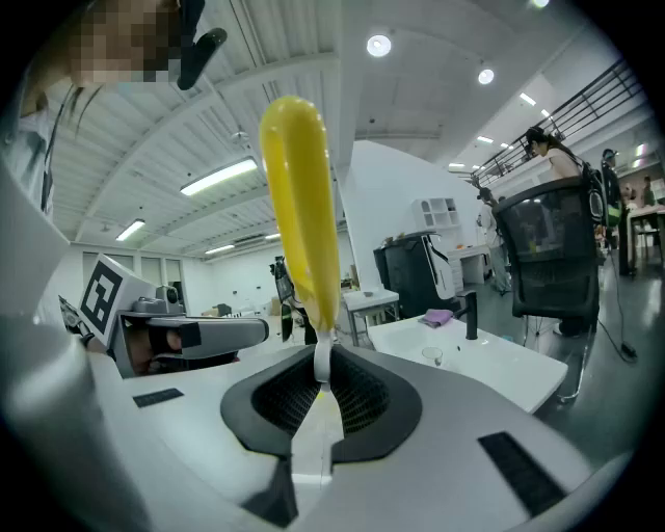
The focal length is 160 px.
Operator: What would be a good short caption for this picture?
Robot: Gripper holding a yellow-handled tool
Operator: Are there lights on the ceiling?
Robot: Yes, several
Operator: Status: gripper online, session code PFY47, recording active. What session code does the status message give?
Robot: PFY47
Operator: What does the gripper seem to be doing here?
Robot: It seems to be holding up a utensil or tool by its metal part in a workshop-like room.
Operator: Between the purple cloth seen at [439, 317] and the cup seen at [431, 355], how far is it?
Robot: Somewhere around 0.25 meters.
